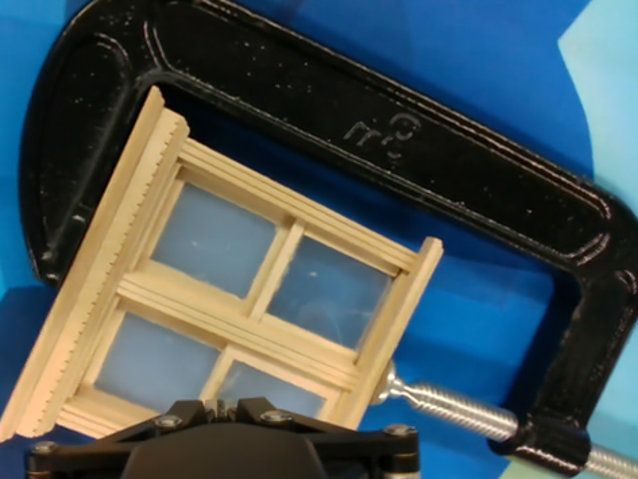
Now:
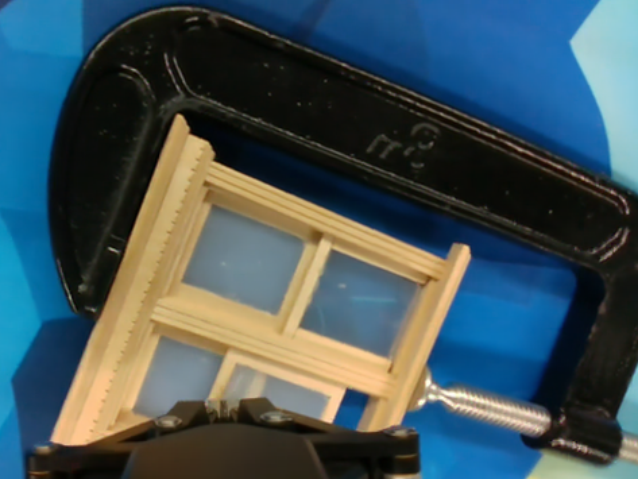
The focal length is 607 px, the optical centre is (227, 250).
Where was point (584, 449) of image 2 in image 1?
[550, 459]
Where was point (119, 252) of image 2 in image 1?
[85, 221]
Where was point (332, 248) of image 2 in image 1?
[304, 235]
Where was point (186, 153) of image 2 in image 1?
[160, 126]
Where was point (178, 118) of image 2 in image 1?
[154, 89]
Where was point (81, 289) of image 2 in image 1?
[46, 256]
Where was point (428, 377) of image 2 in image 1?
[392, 371]
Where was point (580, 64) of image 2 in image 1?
[567, 65]
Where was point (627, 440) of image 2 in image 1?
[596, 453]
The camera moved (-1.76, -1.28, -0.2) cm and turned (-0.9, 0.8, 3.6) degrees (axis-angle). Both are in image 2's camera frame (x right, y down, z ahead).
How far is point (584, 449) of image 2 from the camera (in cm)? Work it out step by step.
In image 1: (550, 459)
Lens distortion: small
With the camera's turn undone = (550, 459) rotated by (0.9, -0.8, -3.6) degrees = (550, 427)
Shift in x = 550 − 584 = -34 px
Pixels from centre = 550 − 227 = 323 px
Depth = (focal length × move right − pixels from centre × move ahead) ÷ shift = (607 × (-1.76) − 323 × (-0.2)) ÷ (-34) = (-1068.32 − (-64.6)) ÷ (-34) = -1003.72 ÷ (-34) = 29.5 cm
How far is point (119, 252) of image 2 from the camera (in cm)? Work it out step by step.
In image 1: (85, 221)
Lens distortion: small
With the camera's turn undone = (85, 221) rotated by (0.9, -0.8, -3.6) degrees = (74, 221)
Shift in x = 74 − 119 = -45 px
Pixels from centre = 74 − 227 = -153 px
Depth = (focal length × move right − pixels from centre × move ahead) ÷ shift = (607 × (-1.76) − (-153) × (-0.2)) ÷ (-45) = (-1068.32 − 30.6) ÷ (-45) = -1098.92 ÷ (-45) = 24.4 cm
